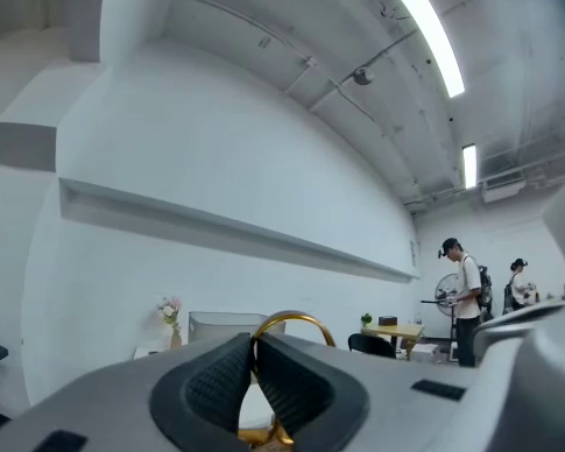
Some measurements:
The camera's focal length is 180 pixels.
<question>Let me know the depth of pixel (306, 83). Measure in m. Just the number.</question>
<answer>1.677</answer>
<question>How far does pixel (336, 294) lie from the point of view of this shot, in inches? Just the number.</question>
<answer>63.4</answer>
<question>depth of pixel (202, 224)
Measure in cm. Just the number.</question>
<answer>96.9</answer>
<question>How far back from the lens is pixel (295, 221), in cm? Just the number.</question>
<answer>125.5</answer>
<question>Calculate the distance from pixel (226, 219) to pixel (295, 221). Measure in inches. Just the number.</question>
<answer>20.0</answer>
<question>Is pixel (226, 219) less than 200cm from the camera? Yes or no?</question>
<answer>Yes.</answer>
